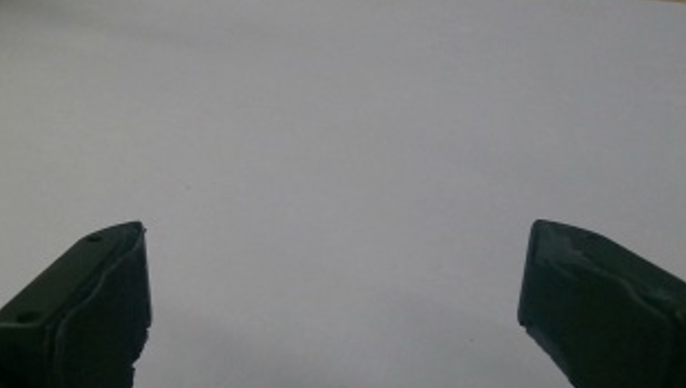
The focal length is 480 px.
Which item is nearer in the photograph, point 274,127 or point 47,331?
point 47,331

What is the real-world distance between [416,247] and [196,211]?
0.084 m

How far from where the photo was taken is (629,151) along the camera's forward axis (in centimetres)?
22.8

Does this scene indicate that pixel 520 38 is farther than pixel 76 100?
Yes

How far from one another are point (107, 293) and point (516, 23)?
1.072 ft

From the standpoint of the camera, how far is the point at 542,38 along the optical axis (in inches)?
12.40

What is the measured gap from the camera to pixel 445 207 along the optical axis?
19.3 cm

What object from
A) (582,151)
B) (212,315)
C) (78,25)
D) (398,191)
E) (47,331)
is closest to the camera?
(47,331)

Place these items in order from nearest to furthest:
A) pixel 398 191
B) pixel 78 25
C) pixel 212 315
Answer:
pixel 212 315 < pixel 398 191 < pixel 78 25

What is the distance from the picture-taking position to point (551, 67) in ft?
0.939

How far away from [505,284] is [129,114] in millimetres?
186

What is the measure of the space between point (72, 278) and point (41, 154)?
0.169 metres

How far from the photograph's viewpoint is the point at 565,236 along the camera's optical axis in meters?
0.088

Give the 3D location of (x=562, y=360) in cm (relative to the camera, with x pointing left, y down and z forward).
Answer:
(-3.8, 2.9, 8.7)

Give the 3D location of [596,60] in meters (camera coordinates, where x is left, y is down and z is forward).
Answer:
(-0.143, -0.076, 0.295)

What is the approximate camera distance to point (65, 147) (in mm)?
209

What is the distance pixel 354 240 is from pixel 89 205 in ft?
0.344

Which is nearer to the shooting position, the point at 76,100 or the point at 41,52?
the point at 76,100

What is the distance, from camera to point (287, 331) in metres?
0.145

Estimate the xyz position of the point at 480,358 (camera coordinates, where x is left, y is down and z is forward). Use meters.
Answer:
(-0.040, 0.048, 0.143)

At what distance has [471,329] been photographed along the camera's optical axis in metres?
0.150

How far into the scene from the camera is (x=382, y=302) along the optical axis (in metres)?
0.156
